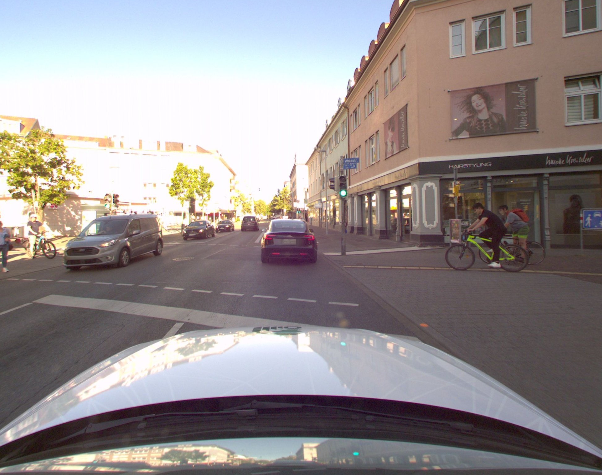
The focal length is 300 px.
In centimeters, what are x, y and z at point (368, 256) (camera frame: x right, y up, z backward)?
(244, -67, -1163)

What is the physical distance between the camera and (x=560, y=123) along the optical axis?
12.5 metres

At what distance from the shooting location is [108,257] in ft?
29.3

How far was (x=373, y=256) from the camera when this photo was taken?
11.5 metres

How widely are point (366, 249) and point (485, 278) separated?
671 centimetres

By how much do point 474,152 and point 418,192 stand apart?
2687 millimetres

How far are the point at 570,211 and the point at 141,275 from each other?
15859mm

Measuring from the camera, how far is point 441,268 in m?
8.73

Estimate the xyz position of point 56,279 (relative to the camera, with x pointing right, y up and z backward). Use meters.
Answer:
(-6.94, -1.20, -8.00)

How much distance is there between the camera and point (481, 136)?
13172 mm

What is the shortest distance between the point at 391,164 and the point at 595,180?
7904mm

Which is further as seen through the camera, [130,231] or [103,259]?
[130,231]

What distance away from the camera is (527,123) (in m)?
12.7

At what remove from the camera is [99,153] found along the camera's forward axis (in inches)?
2263

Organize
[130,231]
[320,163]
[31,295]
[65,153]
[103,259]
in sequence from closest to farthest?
[31,295] → [103,259] → [130,231] → [65,153] → [320,163]

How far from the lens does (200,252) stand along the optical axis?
13.5 meters

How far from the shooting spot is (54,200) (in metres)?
19.0

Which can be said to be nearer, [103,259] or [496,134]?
[103,259]

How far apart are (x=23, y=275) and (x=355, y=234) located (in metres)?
19.5

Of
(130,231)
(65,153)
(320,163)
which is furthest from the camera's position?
(320,163)

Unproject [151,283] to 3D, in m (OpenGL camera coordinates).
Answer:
(-3.63, -1.09, -7.04)

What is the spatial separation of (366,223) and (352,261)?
1400 centimetres

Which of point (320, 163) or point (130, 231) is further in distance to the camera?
point (320, 163)
